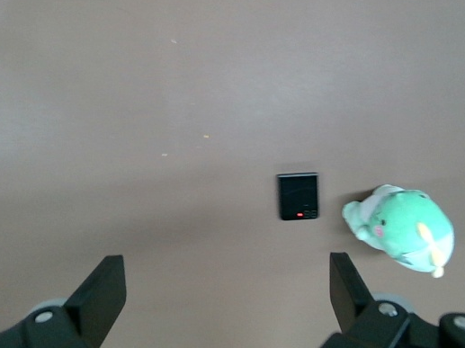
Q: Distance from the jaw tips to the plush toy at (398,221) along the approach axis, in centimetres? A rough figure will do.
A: 29 centimetres
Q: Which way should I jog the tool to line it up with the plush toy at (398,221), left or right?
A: Right
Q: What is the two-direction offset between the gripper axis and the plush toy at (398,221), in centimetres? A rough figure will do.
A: 21 centimetres to the right; 9 centimetres down
